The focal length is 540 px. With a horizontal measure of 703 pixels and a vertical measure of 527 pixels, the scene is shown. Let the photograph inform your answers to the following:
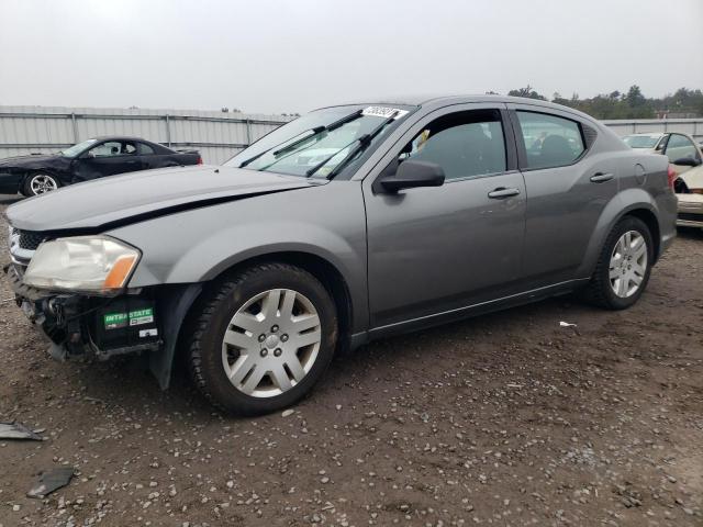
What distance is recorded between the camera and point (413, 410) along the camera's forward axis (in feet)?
9.05

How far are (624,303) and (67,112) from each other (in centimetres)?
1652

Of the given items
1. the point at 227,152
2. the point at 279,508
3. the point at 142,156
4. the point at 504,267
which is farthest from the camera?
the point at 227,152

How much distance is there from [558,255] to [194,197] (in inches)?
97.1

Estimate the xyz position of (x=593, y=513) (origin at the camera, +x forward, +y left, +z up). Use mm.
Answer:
(2006, -902, -931)

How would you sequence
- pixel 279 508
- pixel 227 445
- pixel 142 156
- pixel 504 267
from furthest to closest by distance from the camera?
pixel 142 156, pixel 504 267, pixel 227 445, pixel 279 508

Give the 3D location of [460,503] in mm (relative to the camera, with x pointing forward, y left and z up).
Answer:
(2062, -419, -919)

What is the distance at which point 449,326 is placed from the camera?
3.96 meters

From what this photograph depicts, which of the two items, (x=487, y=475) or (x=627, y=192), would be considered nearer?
(x=487, y=475)

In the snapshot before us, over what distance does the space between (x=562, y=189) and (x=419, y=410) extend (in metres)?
1.88

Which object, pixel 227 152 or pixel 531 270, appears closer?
pixel 531 270

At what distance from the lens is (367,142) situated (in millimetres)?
3061

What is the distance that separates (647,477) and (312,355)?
1.59 meters

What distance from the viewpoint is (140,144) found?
460 inches

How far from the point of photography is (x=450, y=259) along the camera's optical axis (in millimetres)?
3143

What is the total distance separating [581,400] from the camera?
113 inches

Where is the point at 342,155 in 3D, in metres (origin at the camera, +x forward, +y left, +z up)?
(3.05, 0.05, 0.61)

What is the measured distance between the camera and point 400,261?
116 inches

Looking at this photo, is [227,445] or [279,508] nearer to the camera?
[279,508]

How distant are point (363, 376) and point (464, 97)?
1.86 metres

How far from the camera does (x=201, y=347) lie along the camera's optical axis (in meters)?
2.46

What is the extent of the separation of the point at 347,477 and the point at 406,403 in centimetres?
69

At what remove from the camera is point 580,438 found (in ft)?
8.20
